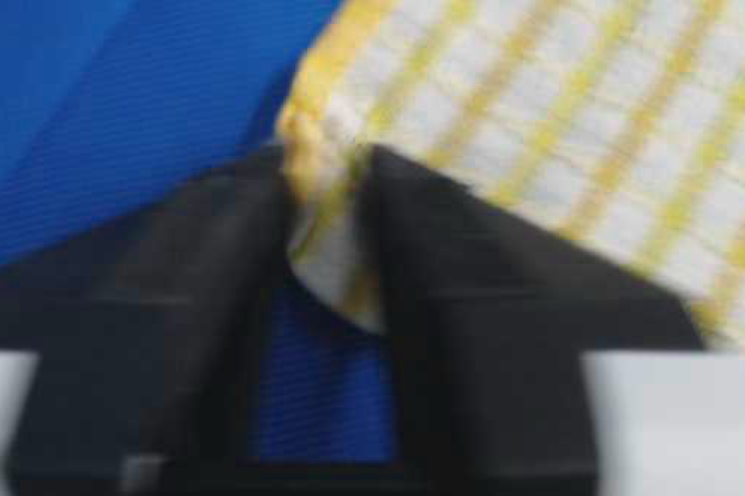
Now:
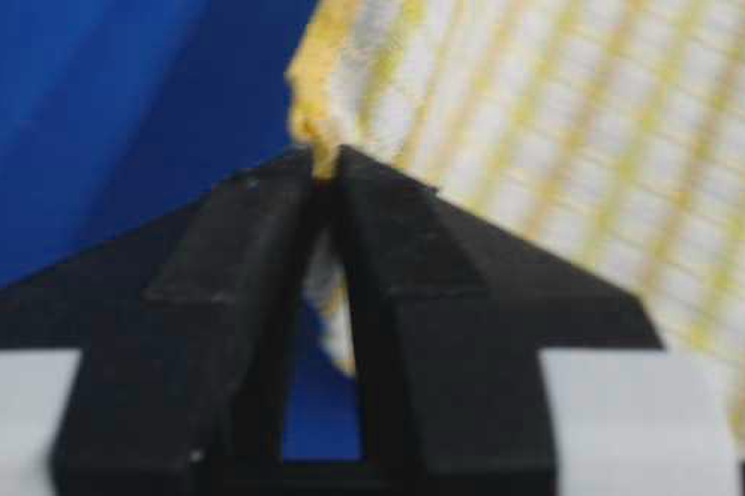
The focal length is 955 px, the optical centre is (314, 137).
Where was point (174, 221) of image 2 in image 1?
on the gripper
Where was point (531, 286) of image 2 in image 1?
on the gripper
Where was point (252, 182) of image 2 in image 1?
on the gripper
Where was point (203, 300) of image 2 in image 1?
on the gripper
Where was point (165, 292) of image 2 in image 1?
on the gripper
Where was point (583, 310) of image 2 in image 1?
on the gripper
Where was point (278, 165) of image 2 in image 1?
on the gripper
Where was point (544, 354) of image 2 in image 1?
on the gripper
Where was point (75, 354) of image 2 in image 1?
on the gripper
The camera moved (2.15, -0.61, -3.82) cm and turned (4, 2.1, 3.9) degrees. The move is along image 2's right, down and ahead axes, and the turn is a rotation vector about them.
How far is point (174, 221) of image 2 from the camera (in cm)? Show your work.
In image 1: it moves with the camera, so can't triangulate
Depth by eye ~ 11.9 cm
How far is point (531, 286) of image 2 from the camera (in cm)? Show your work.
In image 1: it moves with the camera, so can't triangulate
Depth by eye ~ 9.4 cm
